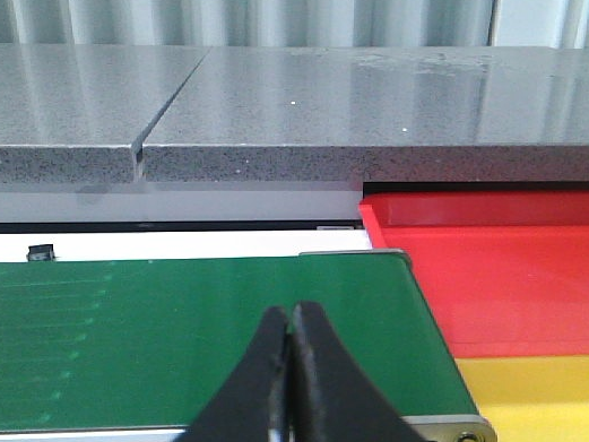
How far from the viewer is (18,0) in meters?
1.038

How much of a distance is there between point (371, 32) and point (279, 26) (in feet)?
0.599

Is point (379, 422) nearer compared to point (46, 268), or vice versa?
point (379, 422)

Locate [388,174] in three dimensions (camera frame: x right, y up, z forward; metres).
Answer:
(0.091, 0.045, 0.540)

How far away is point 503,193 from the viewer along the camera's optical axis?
56.3 cm

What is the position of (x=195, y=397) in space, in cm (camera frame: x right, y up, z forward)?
(-4.8, -8.4, 27.1)

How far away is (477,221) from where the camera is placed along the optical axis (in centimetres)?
57.2

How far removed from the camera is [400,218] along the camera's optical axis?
1.868 feet

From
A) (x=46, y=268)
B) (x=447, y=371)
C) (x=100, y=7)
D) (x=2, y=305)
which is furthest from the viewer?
(x=100, y=7)

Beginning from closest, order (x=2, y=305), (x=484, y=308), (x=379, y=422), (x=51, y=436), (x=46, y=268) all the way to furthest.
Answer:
(x=379, y=422) → (x=51, y=436) → (x=2, y=305) → (x=46, y=268) → (x=484, y=308)

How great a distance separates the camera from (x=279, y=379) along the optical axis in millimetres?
85

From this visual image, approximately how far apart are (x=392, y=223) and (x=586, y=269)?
0.581ft

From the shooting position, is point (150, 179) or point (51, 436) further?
point (150, 179)

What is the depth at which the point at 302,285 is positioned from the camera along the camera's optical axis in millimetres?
358

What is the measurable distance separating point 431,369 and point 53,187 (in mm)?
412

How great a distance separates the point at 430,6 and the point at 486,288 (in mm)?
749

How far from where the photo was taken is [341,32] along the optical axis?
1.061 meters

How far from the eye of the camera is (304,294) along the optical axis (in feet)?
1.143

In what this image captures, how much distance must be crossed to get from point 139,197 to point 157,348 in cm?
28.1

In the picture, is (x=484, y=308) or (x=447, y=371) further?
(x=484, y=308)

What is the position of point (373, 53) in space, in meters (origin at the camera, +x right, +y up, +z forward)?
(0.143, 0.302, 0.995)

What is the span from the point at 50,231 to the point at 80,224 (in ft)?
0.104

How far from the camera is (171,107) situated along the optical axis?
645mm
